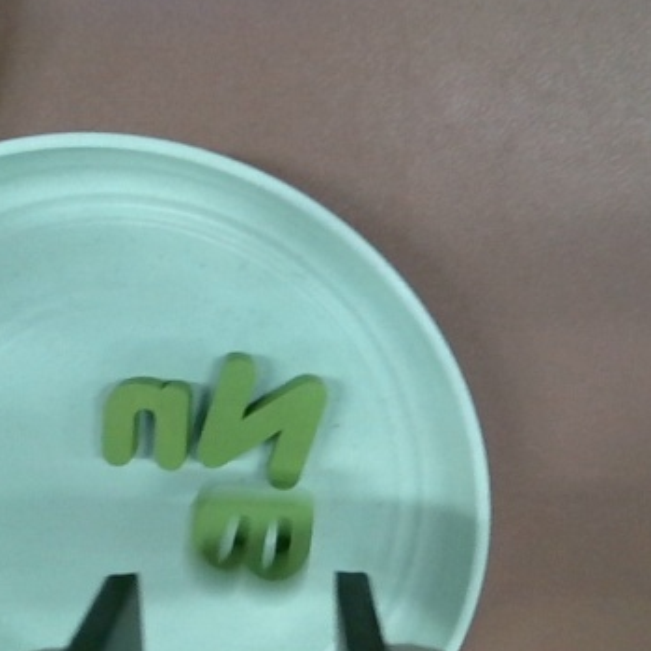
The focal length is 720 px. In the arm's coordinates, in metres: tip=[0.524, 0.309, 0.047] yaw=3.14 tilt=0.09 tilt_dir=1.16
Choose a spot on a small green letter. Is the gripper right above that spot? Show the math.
Small green letter: pixel (256, 528)
Going straight down, the gripper lands at: (248, 525)
Offset right in the image ~ 0.002 m
Offset up in the image ~ -0.001 m
Image right, in the arm's axes = (cos(yaw), sin(yaw)) = (cos(3.14), sin(3.14)) = (-1.000, 0.002)
Image up, in the arm's axes = (-sin(yaw), cos(yaw)) = (-0.002, -1.000)
Move = offset right * image right + offset up * image up = 0.002 * (-1.000, 0.002) + (-0.001) * (-0.002, -1.000) = (-0.002, 0.001) m
New position = tip + move = (0.524, 0.309) + (-0.002, 0.001) = (0.522, 0.310) m
Distance to move = sqrt((-0.002)**2 + 0.001**2) = 0.002 m
Lined up (within 0.02 m)? 0.002 < 0.02, so yes
